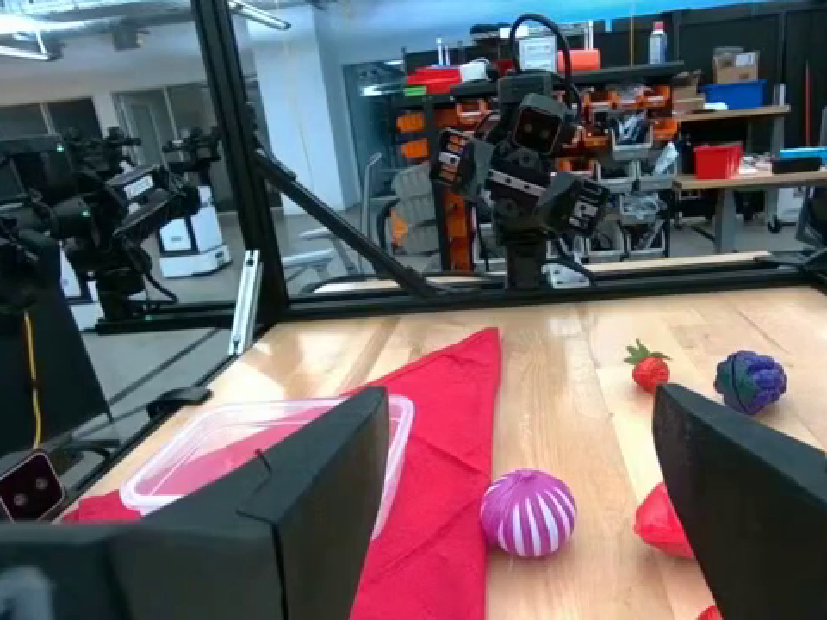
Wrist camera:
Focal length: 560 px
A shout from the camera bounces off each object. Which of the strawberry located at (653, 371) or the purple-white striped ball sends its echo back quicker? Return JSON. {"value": "the purple-white striped ball"}
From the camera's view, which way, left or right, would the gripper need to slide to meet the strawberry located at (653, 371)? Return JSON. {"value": "right"}
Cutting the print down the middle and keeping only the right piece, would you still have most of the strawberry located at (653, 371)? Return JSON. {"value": "yes"}
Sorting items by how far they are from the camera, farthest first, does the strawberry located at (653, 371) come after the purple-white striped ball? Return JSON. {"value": "no"}
